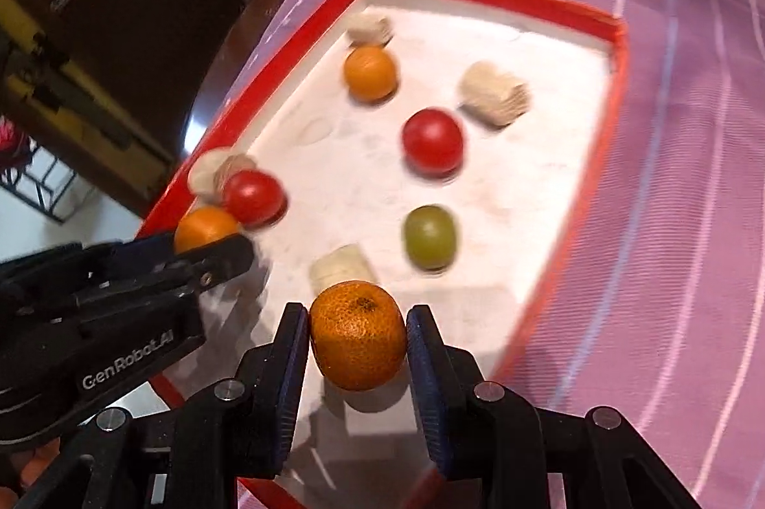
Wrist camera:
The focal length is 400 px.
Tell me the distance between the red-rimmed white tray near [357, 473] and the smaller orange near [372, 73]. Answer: Roughly 20.5 cm in a straight line.
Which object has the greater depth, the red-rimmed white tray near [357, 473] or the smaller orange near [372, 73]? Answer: The smaller orange sits farther back.
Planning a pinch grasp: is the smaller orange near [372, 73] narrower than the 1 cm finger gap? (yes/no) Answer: No.
